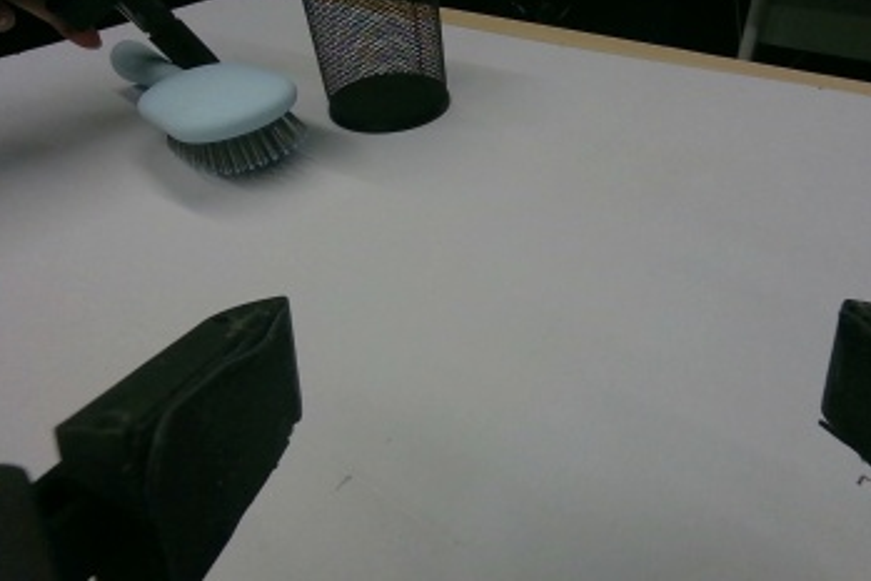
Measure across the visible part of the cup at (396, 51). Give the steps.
Real span ≈ 7.6 cm
Endpoints: (319, 60), (443, 47)
Span in pixels = √((443 − 319)² + (60 − 47)²) = 125 px
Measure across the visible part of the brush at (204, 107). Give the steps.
Real span ≈ 6.3 cm
Endpoints: (192, 166), (214, 64)
Span in pixels = √((214 − 192)² + (166 − 64)²) = 104 px
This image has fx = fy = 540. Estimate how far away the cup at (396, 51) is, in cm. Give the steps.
Depth = focal length × real span ÷ span in pixels = 540 × 7.6 ÷ 125 = 32.8 cm
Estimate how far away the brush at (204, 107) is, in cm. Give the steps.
Depth = focal length × real span ÷ span in pixels = 540 × 6.3 ÷ 104 = 32.7 cm
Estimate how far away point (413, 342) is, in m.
0.22
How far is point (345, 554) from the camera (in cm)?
15.7
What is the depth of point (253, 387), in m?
0.07
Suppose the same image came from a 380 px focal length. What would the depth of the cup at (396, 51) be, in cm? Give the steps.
Depth = focal length × real span ÷ span in pixels = 380 × 7.6 ÷ 125 = 23.1 cm
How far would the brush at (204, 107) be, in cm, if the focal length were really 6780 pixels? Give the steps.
Depth = focal length × real span ÷ span in pixels = 6780 × 6.3 ÷ 104 = 410.7 cm
